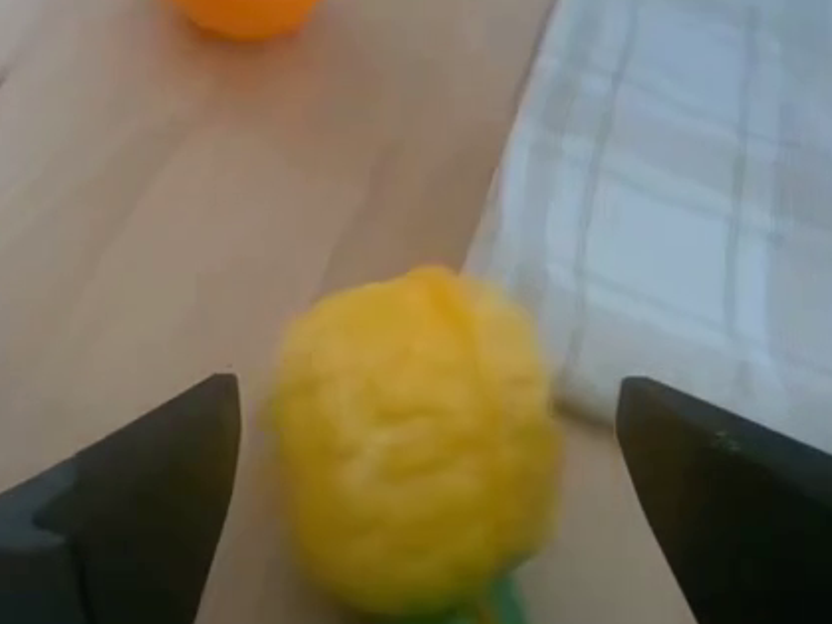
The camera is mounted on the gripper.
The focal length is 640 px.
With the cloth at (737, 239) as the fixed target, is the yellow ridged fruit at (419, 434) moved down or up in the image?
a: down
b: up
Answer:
b
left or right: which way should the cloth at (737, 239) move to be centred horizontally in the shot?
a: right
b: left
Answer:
b
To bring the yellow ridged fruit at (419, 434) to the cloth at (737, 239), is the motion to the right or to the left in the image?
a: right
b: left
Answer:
a
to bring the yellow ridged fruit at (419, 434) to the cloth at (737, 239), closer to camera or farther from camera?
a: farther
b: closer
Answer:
a
